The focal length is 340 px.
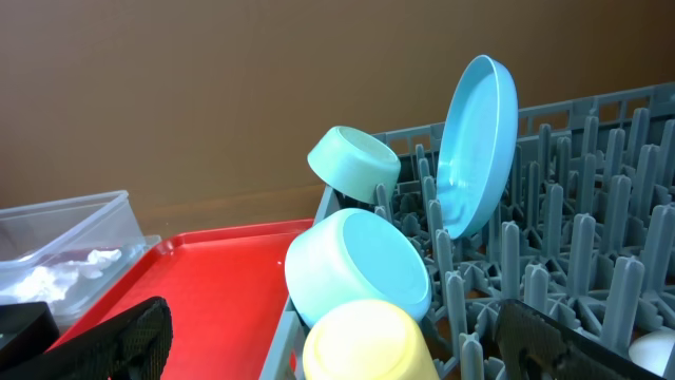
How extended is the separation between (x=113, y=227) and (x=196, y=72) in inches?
11.82

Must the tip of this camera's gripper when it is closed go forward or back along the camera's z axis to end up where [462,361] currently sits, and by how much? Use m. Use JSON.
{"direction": "forward", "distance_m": 0.098}

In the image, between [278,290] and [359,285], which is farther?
[278,290]

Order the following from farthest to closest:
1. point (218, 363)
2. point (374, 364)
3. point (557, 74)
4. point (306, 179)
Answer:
point (306, 179), point (557, 74), point (218, 363), point (374, 364)

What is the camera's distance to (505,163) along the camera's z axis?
273mm

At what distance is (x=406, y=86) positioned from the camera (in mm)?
574

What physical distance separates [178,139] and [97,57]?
20.3 cm

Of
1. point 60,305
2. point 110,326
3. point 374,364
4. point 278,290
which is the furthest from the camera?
point 60,305

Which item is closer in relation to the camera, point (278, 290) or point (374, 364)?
point (374, 364)

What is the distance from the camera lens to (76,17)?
0.60 metres

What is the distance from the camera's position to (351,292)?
220 millimetres

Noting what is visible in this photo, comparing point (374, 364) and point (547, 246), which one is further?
point (547, 246)

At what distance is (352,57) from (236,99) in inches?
8.83

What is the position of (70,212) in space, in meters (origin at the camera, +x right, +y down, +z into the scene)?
(-0.450, 0.041, 0.577)

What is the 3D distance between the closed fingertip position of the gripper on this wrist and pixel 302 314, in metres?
0.14

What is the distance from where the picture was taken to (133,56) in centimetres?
61.9

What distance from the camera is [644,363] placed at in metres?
0.22

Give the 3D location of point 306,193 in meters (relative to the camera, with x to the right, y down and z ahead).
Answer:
(-0.052, 0.009, 0.638)

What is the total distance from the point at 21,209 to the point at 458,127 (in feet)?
2.41

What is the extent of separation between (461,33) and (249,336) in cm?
51.8

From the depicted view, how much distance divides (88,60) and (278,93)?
1.216 feet

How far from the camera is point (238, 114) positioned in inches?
25.09

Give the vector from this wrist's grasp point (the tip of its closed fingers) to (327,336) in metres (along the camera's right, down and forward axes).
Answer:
(-0.003, 0.038, 0.073)

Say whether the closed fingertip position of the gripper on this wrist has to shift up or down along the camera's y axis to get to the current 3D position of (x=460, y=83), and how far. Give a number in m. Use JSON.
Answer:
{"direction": "up", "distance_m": 0.157}

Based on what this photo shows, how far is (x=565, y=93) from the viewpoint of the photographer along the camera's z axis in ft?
1.79

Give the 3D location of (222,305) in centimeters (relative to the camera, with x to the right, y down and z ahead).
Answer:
(-13.2, 13.7, 40.0)

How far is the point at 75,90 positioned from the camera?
0.66 m
